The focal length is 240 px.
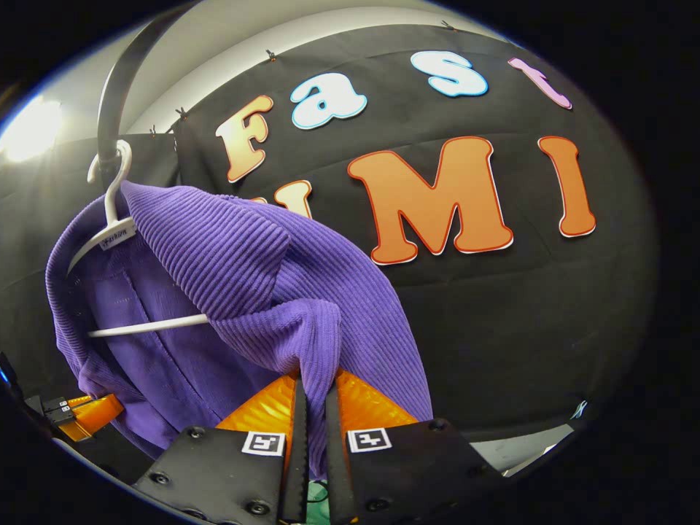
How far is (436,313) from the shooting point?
0.598 m

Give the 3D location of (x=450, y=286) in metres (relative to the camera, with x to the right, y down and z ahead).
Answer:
(0.267, 0.069, 0.567)

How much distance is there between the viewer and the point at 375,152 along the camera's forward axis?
0.540m

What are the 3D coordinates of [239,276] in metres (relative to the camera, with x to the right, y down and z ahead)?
(-0.061, 0.009, 0.120)

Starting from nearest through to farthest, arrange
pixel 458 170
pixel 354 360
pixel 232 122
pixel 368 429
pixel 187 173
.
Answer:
pixel 368 429
pixel 354 360
pixel 458 170
pixel 232 122
pixel 187 173

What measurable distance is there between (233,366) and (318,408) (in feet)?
0.439

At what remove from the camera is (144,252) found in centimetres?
14.5

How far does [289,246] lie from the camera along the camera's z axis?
0.469 feet

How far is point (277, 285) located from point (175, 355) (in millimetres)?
155

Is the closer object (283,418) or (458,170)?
(283,418)

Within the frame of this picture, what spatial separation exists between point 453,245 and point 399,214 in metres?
0.163

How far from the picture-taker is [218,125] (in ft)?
2.266

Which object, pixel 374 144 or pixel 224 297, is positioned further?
pixel 374 144

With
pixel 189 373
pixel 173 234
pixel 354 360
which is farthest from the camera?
pixel 189 373

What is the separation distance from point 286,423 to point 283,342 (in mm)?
57

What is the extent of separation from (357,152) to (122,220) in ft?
1.866

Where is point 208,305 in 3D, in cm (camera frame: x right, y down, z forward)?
(-8.0, 2.8, 11.4)

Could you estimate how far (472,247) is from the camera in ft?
1.718

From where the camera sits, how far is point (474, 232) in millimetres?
513

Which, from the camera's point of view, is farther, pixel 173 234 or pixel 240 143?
pixel 240 143

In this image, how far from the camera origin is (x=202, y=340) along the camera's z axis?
171 mm

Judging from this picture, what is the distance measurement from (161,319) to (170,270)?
3.61 inches

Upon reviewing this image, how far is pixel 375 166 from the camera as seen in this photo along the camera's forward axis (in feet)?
1.802
